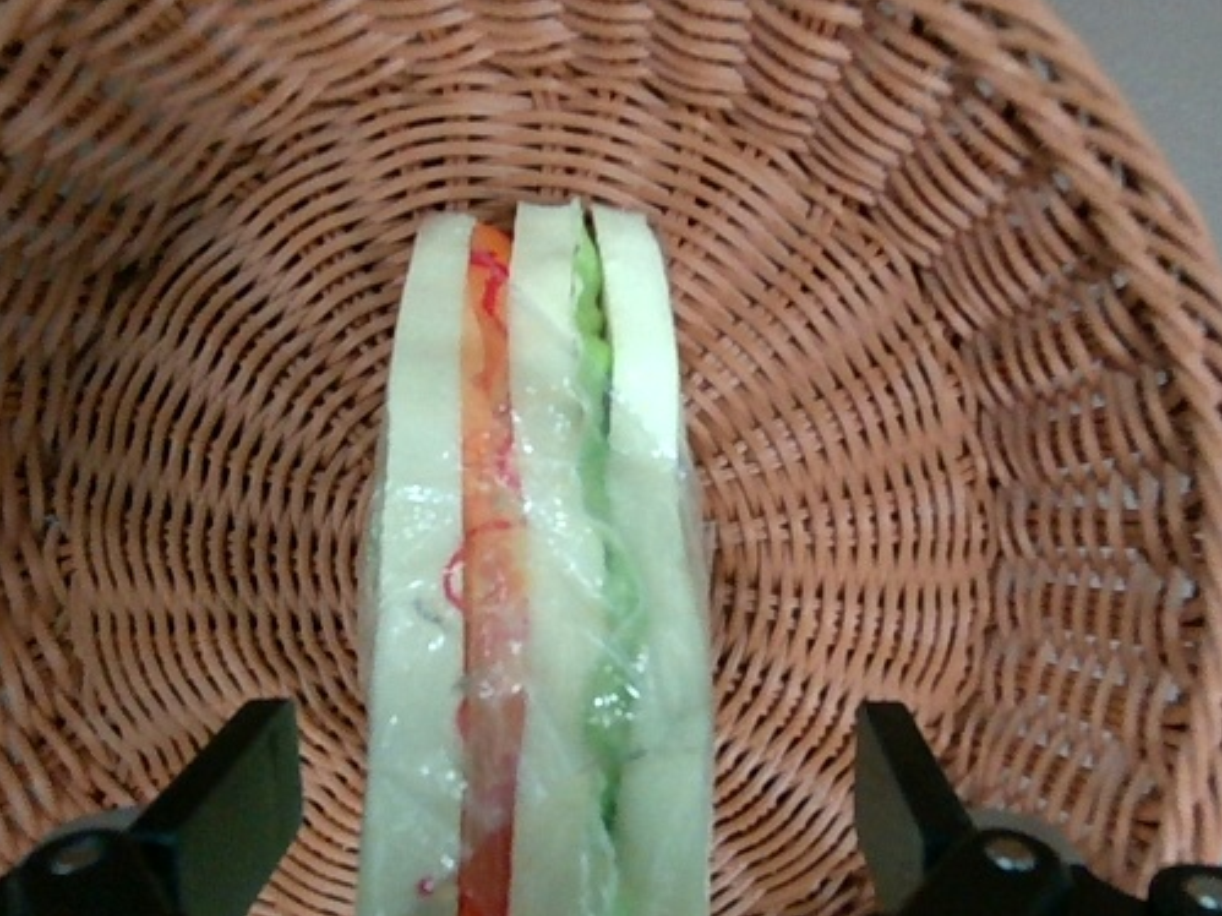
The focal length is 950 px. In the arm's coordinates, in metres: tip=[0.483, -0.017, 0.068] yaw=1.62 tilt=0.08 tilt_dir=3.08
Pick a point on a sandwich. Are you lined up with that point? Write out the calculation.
Sandwich: pixel (539, 633)
Going straight down, the gripper lands at: (585, 728)
Offset right in the image: about -0.005 m
Offset up in the image: about 0.025 m
Image right, in the arm's axes = (cos(yaw), sin(yaw)) = (cos(1.62), sin(1.62)) = (-0.049, 0.999)
Image up, in the arm's axes = (-sin(yaw), cos(yaw)) = (-0.999, -0.049)
Move = offset right * image right + offset up * image up = -0.005 * (-0.049, 0.999) + 0.025 * (-0.999, -0.049) = (-0.025, -0.006) m
Goal = tip + move = (0.483, -0.017) + (-0.025, -0.006) = (0.458, -0.023) m
Length of the move = sqrt((-0.025)^2 + (-0.006)^2) = 0.026 m
Lined up (within 0.02 m)? 0.026 >= 0.02, so no
